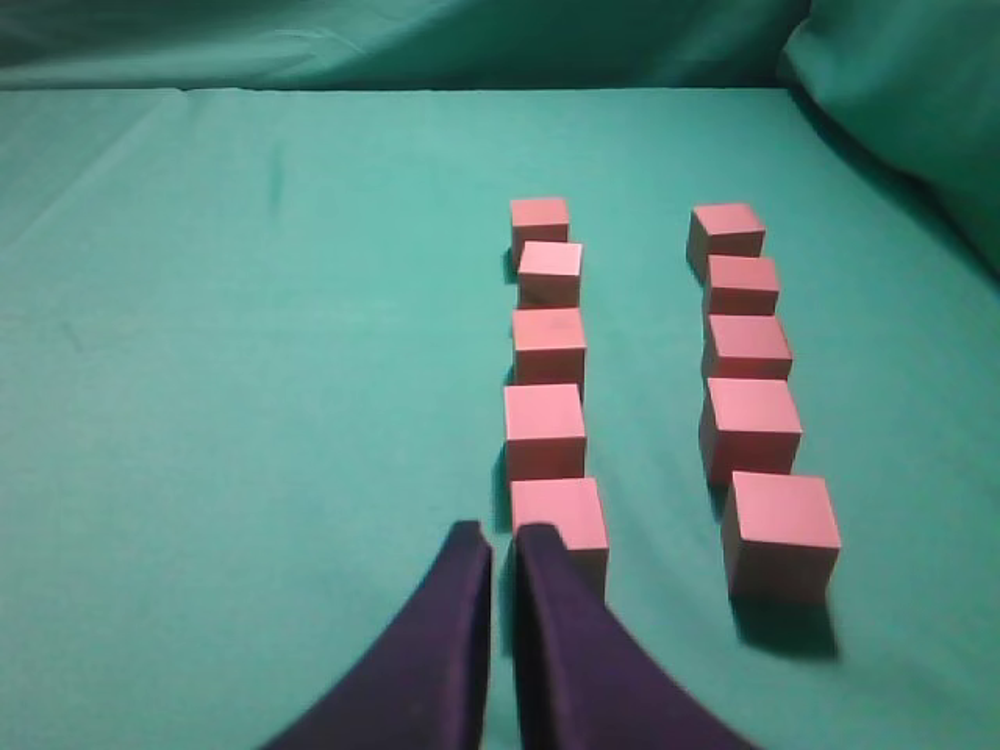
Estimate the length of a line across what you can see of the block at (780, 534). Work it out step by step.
Real size ≈ 3.9 cm
Edges: (776, 599), (785, 476)
Apparent size = √((785 − 776)² + (599 − 476)²) = 123 px
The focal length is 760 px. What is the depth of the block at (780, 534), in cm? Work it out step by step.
Depth = focal length × real size ÷ apparent size = 760 × 3.9 ÷ 123 = 24.1 cm
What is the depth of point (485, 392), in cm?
32.6
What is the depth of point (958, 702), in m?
0.220
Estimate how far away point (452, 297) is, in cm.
38.3
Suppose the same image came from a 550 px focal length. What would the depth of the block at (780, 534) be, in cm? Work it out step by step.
Depth = focal length × real size ÷ apparent size = 550 × 3.9 ÷ 123 = 17.4 cm
